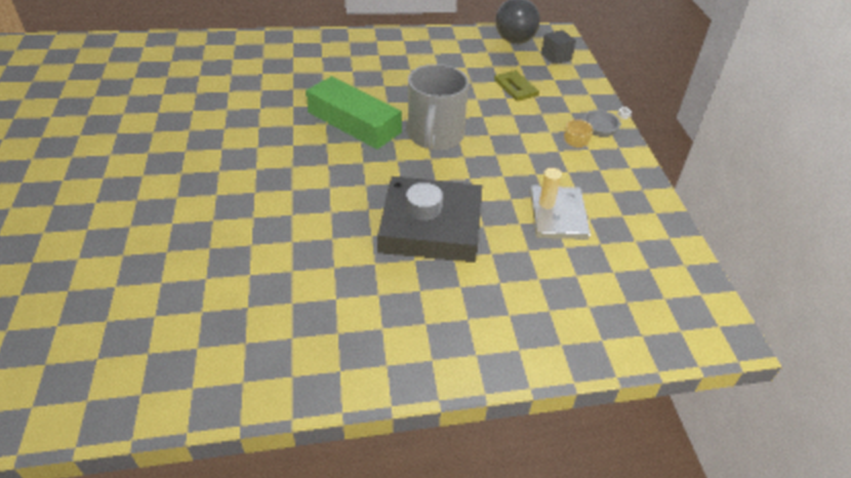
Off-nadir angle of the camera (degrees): 44
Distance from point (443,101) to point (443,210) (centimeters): 15.5
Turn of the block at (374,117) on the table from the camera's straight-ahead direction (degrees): 53
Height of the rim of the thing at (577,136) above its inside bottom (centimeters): 1.9
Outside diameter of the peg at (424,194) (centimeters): 3.9
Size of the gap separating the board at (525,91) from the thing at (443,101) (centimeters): 10.6
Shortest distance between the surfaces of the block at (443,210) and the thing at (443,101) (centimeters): 5.9
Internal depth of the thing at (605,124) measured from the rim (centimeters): 0.9
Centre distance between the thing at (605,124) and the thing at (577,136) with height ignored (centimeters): 5.0
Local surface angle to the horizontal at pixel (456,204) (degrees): 0
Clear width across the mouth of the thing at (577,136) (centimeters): 3.6
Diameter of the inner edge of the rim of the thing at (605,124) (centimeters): 4.6
